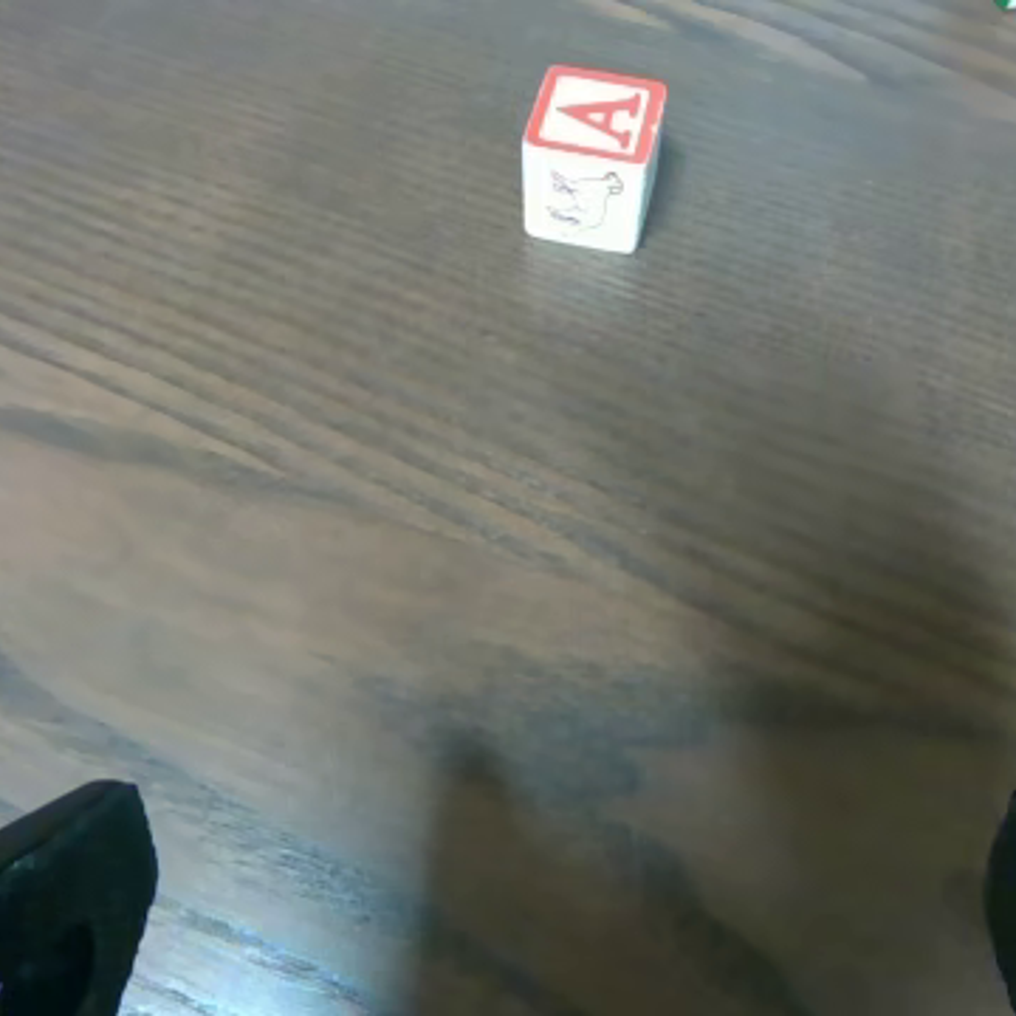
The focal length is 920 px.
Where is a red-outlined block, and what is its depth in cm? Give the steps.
Location: (596, 117)
Edge pixels: (536, 103), (659, 124)
Span in pixels = √((659 - 536)² + (124 - 103)²) = 125 px
Actual span ≈ 3.0 cm
Depth = focal length × actual span / span in pixels = 920 × 3.0 / 125 = 22.1 cm
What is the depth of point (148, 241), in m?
0.239
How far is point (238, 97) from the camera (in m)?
0.264
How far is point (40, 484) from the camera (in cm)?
20.7
